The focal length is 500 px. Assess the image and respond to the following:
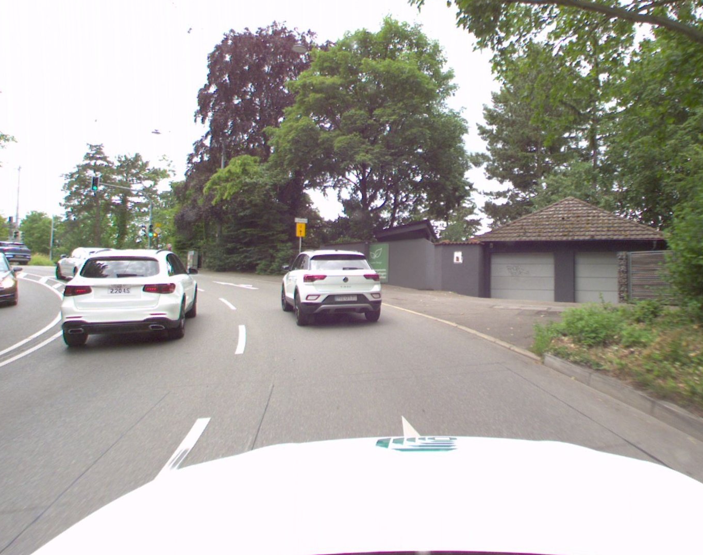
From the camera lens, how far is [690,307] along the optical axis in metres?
6.25

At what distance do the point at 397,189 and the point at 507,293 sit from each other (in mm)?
12225

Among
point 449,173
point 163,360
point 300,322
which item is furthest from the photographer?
point 449,173

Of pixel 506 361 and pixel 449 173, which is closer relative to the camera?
pixel 506 361

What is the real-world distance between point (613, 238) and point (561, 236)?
182 cm

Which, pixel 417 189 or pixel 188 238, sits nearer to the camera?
pixel 417 189

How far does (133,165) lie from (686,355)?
78.1 meters

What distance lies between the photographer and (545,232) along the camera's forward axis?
1865 cm

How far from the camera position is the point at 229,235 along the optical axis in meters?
33.4

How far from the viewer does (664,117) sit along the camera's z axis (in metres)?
10.4

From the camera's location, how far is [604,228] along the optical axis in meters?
17.8

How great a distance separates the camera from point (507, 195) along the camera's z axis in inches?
1195

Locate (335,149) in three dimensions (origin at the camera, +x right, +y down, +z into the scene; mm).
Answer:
(-587, -5413, 21119)

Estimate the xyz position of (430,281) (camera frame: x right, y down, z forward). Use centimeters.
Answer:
(341, 16, 2076)

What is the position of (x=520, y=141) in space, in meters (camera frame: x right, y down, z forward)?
(11.48, -9.02, 32.09)

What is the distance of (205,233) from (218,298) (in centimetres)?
2195

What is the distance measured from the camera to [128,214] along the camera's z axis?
66.8 meters

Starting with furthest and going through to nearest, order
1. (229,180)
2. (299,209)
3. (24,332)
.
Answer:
(299,209)
(229,180)
(24,332)

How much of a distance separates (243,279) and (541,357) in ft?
69.9

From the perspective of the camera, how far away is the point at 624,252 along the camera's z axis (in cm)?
1491

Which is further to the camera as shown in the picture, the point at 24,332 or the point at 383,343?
the point at 24,332

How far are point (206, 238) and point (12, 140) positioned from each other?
17759mm

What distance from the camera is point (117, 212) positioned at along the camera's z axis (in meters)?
77.8
